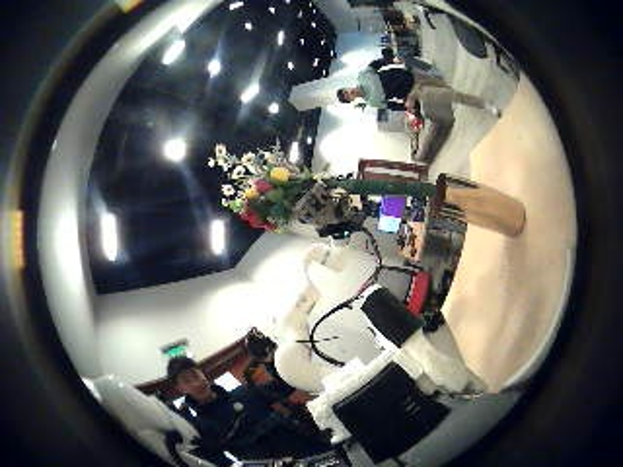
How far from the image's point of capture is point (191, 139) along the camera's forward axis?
5.990 ft

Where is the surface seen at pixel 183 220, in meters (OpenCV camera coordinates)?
(-2.098, -0.163, 2.050)

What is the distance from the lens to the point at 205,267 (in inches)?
97.63

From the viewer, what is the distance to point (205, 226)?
241.4 centimetres

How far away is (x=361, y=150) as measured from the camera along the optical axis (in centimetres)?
358.6

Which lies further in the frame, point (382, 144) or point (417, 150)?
point (382, 144)

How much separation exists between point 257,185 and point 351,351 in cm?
206.5

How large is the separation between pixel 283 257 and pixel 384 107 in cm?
275.8

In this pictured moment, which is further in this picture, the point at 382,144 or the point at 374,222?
the point at 382,144

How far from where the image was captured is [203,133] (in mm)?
1967

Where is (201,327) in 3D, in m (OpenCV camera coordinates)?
(-1.249, 1.156, 1.292)

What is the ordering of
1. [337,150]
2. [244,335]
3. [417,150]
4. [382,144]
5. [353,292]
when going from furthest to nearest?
[337,150] > [382,144] > [417,150] > [353,292] > [244,335]

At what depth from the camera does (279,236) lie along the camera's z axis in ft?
10.329

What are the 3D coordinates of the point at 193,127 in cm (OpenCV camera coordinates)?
(-195.2, -177.8, 177.9)

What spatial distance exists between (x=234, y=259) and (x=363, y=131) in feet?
15.530

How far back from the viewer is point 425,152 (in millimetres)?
2304

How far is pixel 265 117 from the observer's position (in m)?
3.031

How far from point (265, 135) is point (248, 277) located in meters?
3.293

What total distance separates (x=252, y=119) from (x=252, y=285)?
3.541m

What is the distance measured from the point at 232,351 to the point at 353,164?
4497 mm

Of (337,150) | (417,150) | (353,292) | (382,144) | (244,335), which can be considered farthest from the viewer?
(337,150)

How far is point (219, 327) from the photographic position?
140.2 cm

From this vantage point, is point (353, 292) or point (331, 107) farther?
point (331, 107)
